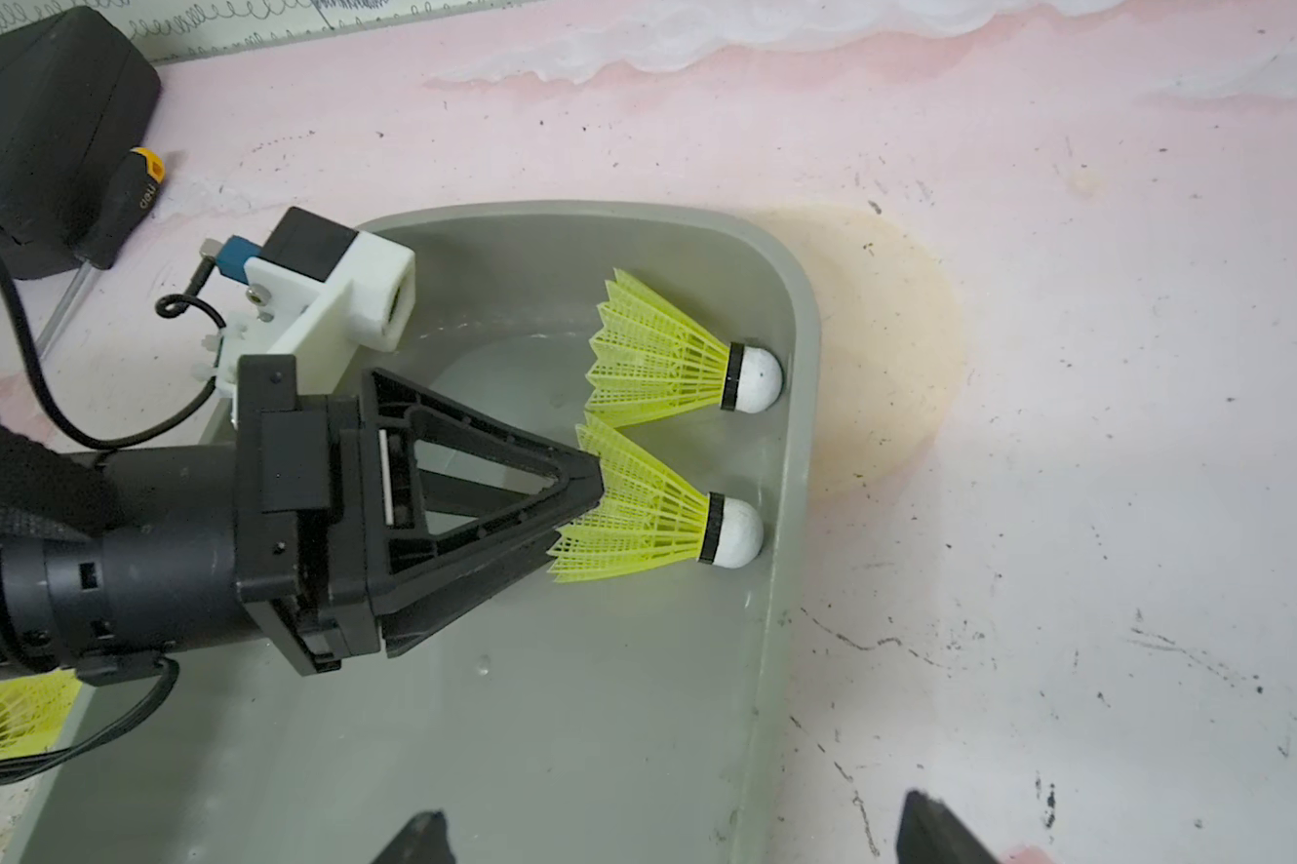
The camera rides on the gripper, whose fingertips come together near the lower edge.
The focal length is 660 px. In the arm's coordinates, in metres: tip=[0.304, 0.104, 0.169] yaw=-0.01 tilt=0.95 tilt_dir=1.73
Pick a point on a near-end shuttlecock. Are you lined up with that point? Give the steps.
Near-end shuttlecock: pixel (655, 522)
Spot straight below the gripper: (752, 837)
Error right in the image ≈ -0.035 m
Error up in the image ≈ 0.097 m
Image right, in the arm's axes = (cos(yaw), sin(yaw)) = (cos(-0.01), sin(-0.01)) = (1.000, -0.010)
Image up, in the arm's axes = (-sin(yaw), cos(yaw)) = (0.010, 1.000)
Move = error right × image right + error up × image up = -0.035 × (1.000, -0.010) + 0.097 × (0.010, 1.000) = (-0.034, 0.097) m
Goal = tip + move = (0.304, 0.104) + (-0.034, 0.097) = (0.270, 0.201) m
Distance to move = √((-0.034)² + 0.097²) = 0.103 m
Lined up (within 0.02 m)? 0.103 ≥ 0.02, so no
